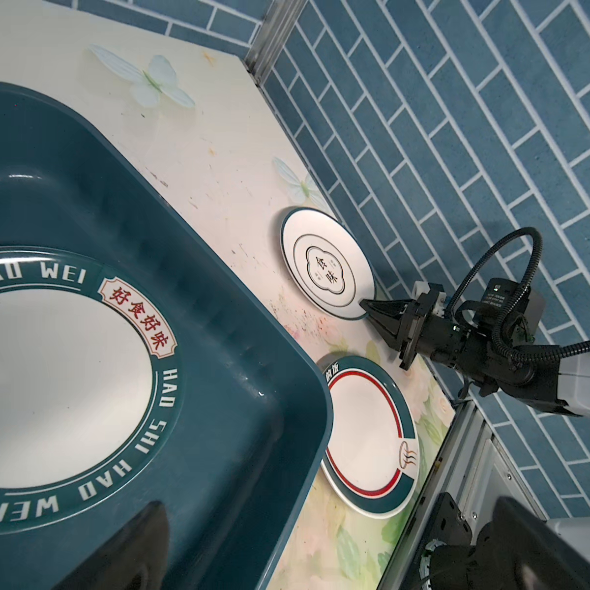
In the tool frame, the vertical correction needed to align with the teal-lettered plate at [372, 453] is 23.9 cm down.
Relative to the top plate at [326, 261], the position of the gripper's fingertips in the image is lower.
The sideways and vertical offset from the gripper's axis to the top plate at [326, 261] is 0.2 cm to the right and 6.4 cm down.
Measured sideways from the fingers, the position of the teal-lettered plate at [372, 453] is 5.9 cm to the right.
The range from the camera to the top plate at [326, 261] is 51.4 cm.
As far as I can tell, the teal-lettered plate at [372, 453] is 41.9 cm from the camera.
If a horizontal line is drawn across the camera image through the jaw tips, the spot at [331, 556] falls below it.
